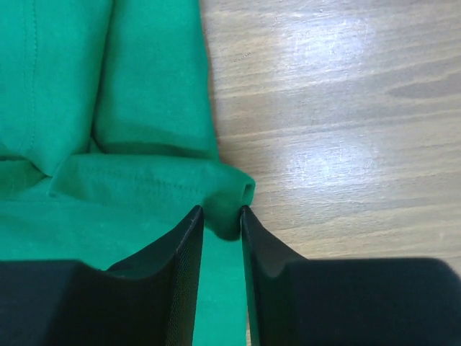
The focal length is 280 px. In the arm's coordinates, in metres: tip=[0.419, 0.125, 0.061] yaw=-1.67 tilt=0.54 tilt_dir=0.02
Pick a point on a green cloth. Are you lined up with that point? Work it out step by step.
Green cloth: at (109, 155)
Spot straight below the gripper: (222, 206)
Error right in the picture: about -0.067 m
Error up in the picture: about 0.026 m
Picture right, in the arm's axes = (cos(yaw), sin(yaw)) = (cos(-1.67), sin(-1.67)) = (-0.099, -0.995)
Picture up, in the arm's axes = (-sin(yaw), cos(yaw)) = (0.995, -0.099)
Move = error right * picture right + error up * picture up = -0.067 * (-0.099, -0.995) + 0.026 * (0.995, -0.099) = (0.033, 0.064) m
New position = tip + move = (0.419, 0.125) + (0.033, 0.064) = (0.452, 0.189) m
Length of the move = sqrt(0.033^2 + 0.064^2) = 0.072 m
Lined up (within 0.02 m)? 0.072 >= 0.02, so no
